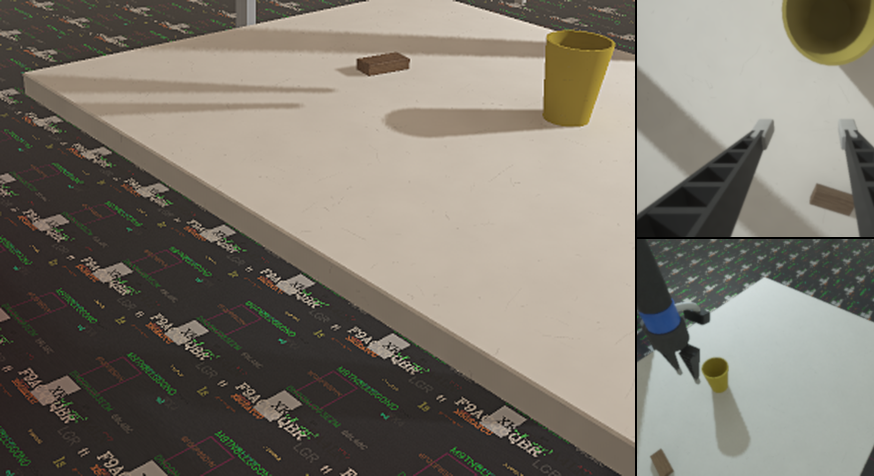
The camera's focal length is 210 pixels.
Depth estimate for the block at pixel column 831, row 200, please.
29.4 cm.

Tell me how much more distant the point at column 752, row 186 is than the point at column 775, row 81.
7.6 cm.

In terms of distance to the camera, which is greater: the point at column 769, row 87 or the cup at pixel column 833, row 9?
The point at column 769, row 87.

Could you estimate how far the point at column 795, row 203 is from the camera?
33.3 cm.

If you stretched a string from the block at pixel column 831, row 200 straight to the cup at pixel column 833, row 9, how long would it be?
25.1 cm.

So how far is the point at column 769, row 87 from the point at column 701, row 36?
9.6 cm.

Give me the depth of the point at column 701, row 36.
27.0 cm.

